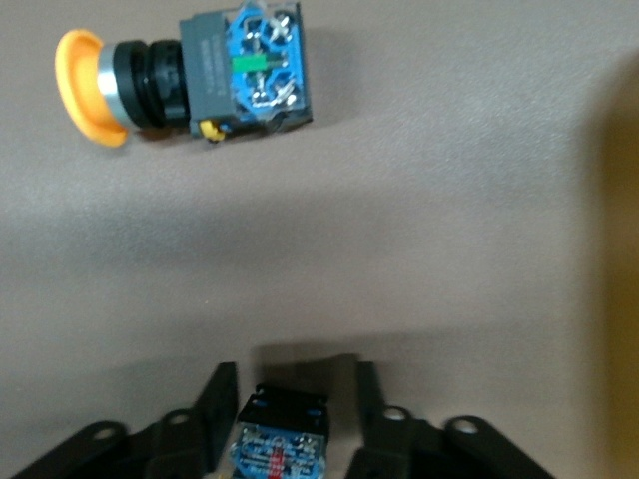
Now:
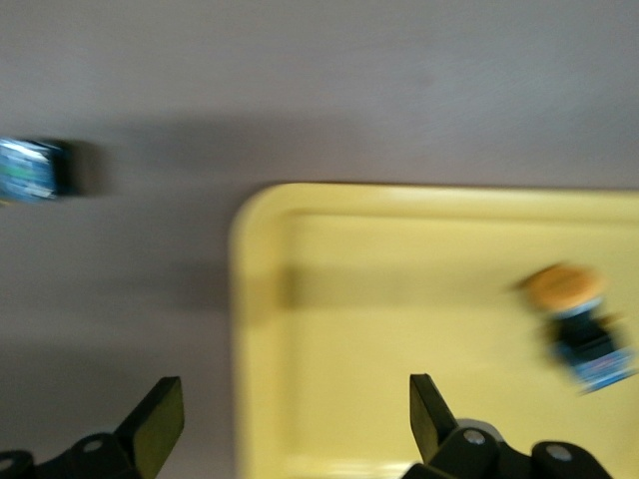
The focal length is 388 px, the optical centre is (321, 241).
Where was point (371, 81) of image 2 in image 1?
out of view
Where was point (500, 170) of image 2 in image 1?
out of view
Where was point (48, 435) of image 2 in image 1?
out of view
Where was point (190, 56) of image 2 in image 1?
out of view
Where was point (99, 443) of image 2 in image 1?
on the gripper
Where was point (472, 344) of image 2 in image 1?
out of view
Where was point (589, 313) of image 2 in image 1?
out of view
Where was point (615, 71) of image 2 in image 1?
out of view
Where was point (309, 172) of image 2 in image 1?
out of view
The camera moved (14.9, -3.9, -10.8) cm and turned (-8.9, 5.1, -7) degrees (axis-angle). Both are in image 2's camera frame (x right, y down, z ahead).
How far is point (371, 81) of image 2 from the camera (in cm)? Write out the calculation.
In image 1: out of view, so can't triangulate
Estimated depth: about 22.6 cm
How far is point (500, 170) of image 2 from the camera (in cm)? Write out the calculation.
In image 1: out of view, so can't triangulate
Estimated depth: about 23.8 cm
